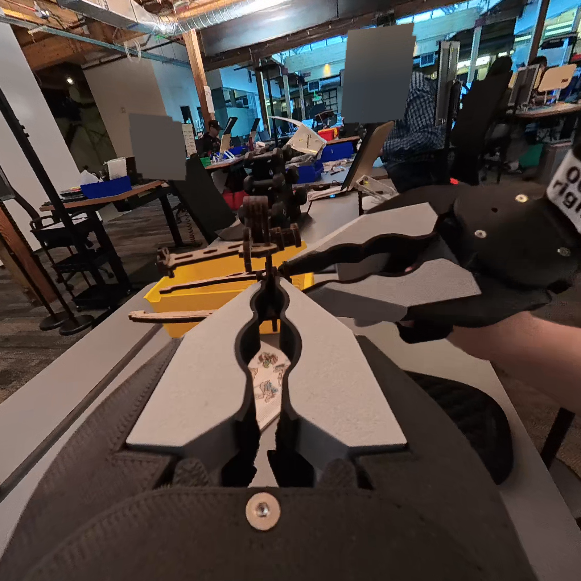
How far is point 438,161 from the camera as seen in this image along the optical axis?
5.931 feet

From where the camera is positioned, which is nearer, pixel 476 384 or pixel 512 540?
pixel 512 540

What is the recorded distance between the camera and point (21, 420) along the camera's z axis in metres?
0.41

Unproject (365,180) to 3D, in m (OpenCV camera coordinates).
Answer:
(0.338, -0.505, 1.420)

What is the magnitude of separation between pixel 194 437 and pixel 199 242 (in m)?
3.76

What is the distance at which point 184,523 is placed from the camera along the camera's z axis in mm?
45

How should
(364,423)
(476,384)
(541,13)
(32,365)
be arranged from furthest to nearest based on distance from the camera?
(541,13) > (32,365) > (476,384) > (364,423)

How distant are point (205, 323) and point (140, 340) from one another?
553 mm

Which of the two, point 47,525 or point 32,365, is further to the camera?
point 32,365

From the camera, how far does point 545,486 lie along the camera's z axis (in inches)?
10.79

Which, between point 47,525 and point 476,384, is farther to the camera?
point 476,384

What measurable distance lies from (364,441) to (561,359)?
0.767 feet

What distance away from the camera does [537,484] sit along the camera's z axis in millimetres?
277

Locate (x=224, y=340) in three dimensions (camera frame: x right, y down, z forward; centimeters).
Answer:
(-2.2, 1.6, 9.2)

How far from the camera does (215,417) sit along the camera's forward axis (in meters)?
0.07

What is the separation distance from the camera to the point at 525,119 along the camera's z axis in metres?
3.62

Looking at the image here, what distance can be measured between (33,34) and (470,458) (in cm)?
751.5

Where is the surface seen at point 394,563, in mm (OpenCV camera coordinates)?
(16, 41, 43)

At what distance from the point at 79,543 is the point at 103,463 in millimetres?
16

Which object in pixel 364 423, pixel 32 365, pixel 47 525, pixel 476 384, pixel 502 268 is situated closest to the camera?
pixel 47 525

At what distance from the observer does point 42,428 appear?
1.296 feet

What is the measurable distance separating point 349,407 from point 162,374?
0.168 feet

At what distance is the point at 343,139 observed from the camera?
342.7cm
